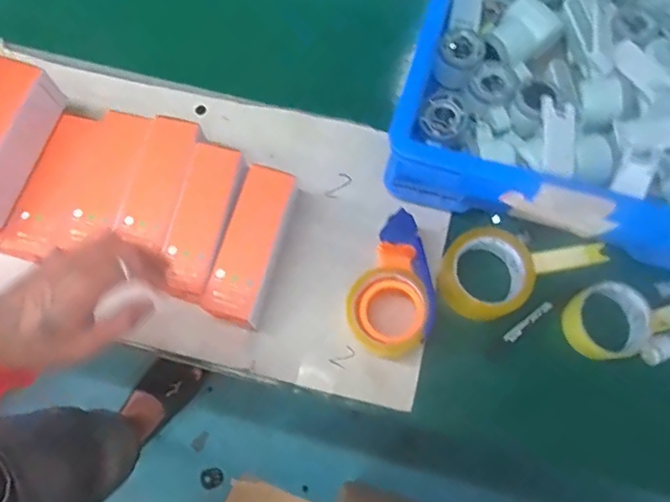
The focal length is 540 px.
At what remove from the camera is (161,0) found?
88.7cm

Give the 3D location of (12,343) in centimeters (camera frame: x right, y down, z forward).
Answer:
(-24.2, 6.9, 40.2)

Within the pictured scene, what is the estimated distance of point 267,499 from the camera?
2.319 feet

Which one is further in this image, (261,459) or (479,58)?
(261,459)

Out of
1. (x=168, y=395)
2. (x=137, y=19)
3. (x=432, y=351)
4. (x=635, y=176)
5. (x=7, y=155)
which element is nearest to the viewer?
(x=7, y=155)

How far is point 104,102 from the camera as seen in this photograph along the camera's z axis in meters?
0.723

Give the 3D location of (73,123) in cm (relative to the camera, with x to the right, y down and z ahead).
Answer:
(-31.3, -15.3, 64.5)

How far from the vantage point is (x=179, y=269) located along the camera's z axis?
59.5 cm

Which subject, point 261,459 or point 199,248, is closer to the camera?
point 199,248

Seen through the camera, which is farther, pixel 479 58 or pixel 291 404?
pixel 291 404

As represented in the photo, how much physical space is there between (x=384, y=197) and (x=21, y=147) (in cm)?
42.0

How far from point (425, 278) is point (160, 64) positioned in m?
0.639

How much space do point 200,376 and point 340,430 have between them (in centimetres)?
36.5

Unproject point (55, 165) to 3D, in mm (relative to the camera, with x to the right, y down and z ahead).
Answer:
(-327, -100, 632)

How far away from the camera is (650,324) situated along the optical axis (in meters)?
0.631

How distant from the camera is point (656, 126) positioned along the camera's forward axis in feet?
2.164

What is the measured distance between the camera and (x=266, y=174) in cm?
62.8

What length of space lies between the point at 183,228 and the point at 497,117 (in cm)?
40.1

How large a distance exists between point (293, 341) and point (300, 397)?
73.9cm

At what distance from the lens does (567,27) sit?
0.698m

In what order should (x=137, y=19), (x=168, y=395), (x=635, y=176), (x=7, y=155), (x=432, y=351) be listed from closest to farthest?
(x=7, y=155)
(x=635, y=176)
(x=137, y=19)
(x=432, y=351)
(x=168, y=395)

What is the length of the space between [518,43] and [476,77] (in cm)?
9.5

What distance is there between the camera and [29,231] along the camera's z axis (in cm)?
61.1
